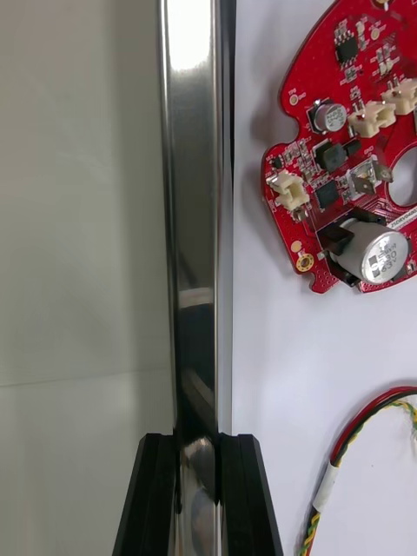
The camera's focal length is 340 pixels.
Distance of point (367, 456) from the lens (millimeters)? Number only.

155

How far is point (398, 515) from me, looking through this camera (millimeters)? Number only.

172

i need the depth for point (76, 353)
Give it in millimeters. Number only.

114

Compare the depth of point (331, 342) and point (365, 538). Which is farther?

point (365, 538)

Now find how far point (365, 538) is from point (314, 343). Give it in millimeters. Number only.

122

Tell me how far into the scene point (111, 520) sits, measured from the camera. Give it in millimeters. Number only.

138

